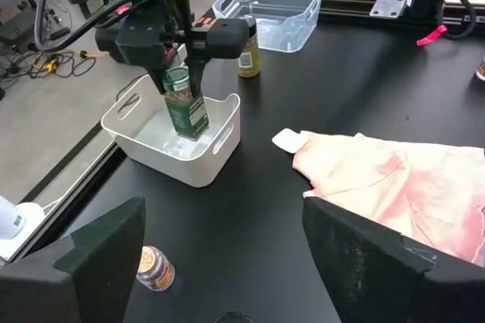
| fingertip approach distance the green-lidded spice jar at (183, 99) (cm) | 33.0 |
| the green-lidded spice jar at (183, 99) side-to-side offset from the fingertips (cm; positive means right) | -3.0 |
